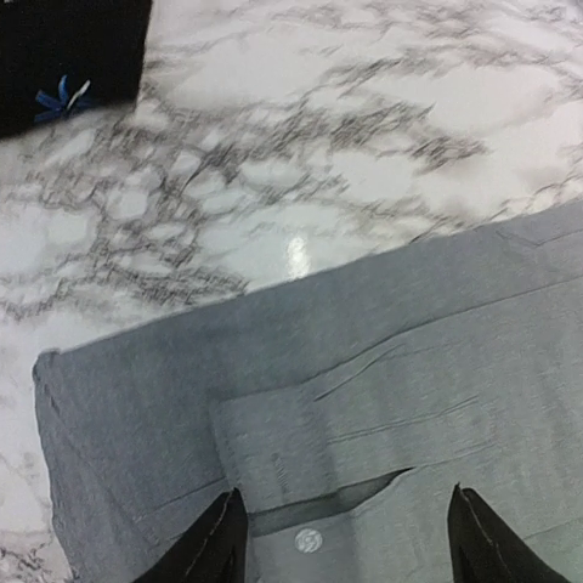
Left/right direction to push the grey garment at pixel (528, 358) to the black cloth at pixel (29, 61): left.
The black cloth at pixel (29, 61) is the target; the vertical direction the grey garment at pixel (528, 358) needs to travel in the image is up.
